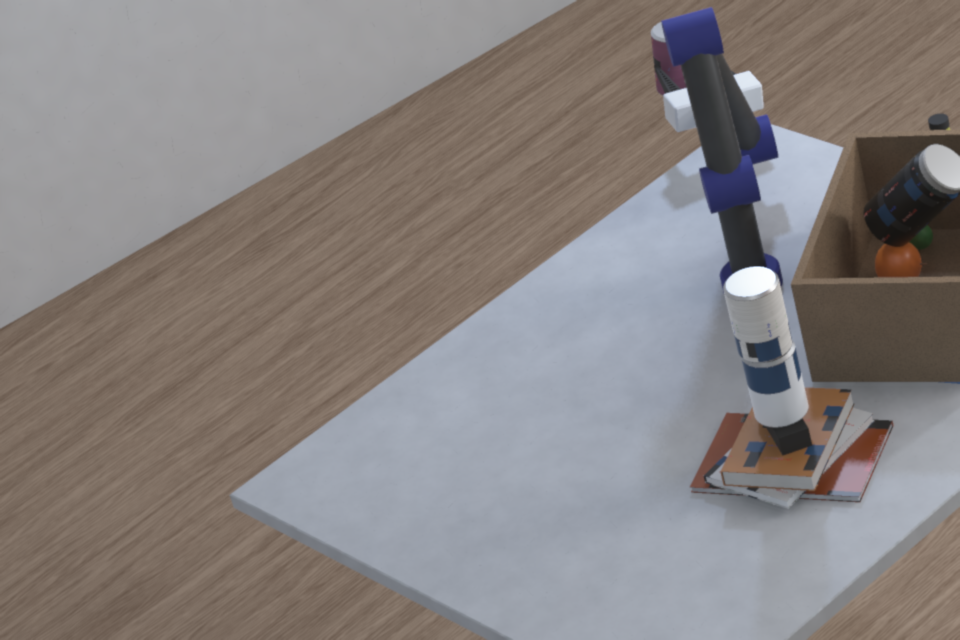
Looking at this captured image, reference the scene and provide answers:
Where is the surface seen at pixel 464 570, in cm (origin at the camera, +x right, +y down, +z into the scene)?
(-2.1, 34.1, 433.6)

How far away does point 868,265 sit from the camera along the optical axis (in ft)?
15.399

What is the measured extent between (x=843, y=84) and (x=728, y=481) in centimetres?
266.1

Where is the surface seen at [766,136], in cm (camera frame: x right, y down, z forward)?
(43.3, -27.7, 481.4)

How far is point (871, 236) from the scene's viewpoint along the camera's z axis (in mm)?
4749

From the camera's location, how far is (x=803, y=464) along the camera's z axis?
14.014 ft

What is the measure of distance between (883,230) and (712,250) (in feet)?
1.173

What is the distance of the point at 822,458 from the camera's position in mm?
4288

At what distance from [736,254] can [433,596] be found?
73.7 centimetres

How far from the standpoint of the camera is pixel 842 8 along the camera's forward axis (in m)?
7.098

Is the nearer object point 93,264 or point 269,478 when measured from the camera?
point 269,478

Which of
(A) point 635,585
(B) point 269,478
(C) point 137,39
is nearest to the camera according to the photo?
(A) point 635,585

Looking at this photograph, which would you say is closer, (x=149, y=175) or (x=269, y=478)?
(x=269, y=478)

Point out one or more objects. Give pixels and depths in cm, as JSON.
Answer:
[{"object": "book", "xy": [796, 467], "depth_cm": 427.0}, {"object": "jar", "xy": [914, 196], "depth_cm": 449.6}]

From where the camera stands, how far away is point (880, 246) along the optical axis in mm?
4727

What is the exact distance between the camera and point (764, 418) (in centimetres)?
429.3

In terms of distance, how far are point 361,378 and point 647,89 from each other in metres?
1.091

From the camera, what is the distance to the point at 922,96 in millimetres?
6718
